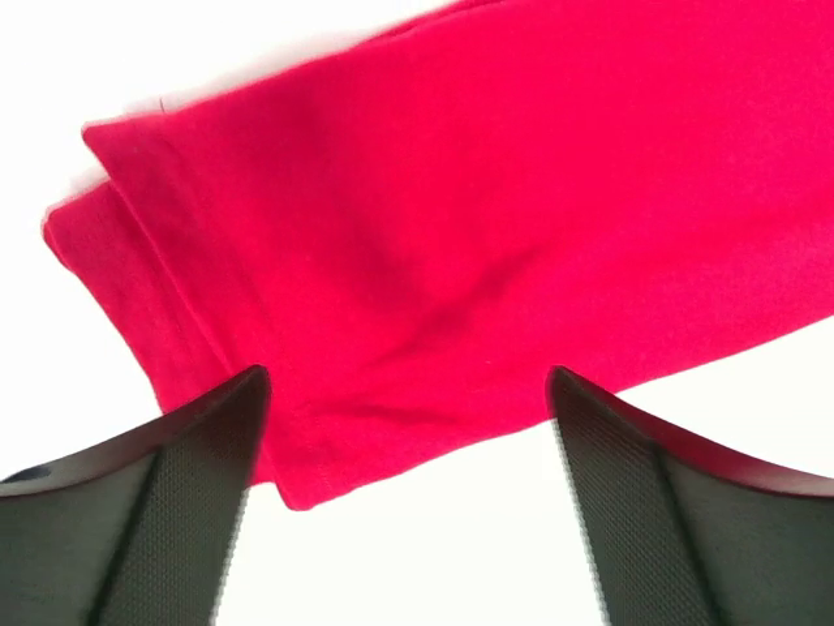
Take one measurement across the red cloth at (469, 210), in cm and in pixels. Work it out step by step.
Physical size ~ 14.9 cm
Edges: (408, 25), (539, 421)
Size in pixels = sqrt((539 - 408)**2 + (421 - 25)**2) = 417 px
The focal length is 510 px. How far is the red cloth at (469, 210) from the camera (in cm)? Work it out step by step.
Depth = focal length * physical size / size in pixels = 510 * 14.9 / 417 = 18.2 cm
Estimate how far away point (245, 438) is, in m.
0.115
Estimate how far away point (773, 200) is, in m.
0.177
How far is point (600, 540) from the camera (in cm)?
9.9
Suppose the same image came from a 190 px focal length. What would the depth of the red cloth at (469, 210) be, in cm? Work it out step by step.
Depth = focal length * physical size / size in pixels = 190 * 14.9 / 417 = 6.8 cm
